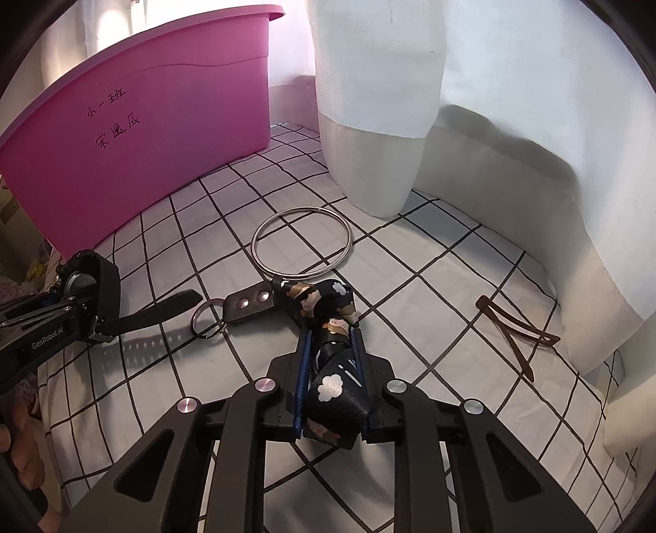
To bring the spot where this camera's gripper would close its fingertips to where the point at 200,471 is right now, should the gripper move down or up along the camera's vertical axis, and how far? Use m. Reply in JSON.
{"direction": "down", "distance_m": 0.020}

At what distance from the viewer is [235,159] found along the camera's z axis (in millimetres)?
270

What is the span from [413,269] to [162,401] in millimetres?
179

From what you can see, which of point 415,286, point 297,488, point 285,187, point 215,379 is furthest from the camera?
point 285,187

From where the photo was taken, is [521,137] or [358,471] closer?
[358,471]

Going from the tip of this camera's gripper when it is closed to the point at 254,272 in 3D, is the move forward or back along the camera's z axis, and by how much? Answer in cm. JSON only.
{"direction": "forward", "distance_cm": 3.5}

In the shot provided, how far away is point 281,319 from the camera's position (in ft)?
0.467

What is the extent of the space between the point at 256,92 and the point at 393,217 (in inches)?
8.17

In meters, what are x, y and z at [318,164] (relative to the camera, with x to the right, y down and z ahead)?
(-0.012, -0.123, 0.250)

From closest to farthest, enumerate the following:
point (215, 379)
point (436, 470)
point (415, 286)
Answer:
point (436, 470)
point (215, 379)
point (415, 286)

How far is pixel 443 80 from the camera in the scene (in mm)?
142

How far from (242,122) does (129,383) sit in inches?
10.82

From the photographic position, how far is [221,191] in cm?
22.6

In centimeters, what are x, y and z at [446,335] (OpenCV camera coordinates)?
(6.7, 3.2, 13.2)

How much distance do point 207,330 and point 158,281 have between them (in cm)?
6.9

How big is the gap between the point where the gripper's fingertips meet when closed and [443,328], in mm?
66

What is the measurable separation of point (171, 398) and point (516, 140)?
291 millimetres

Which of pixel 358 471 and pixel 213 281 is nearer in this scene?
pixel 358 471

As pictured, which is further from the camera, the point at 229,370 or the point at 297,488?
the point at 229,370

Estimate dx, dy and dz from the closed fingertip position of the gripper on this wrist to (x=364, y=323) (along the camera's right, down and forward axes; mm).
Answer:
(19, -12, 10)

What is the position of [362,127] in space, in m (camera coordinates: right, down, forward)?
(0.023, -0.105, 0.150)

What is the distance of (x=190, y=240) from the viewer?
0.186 metres

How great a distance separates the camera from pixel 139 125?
0.150 metres

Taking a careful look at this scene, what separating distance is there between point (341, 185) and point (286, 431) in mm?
197

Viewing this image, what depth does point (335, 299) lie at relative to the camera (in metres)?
0.120

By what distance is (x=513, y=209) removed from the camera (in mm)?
163

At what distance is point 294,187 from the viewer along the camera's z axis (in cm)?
22.3
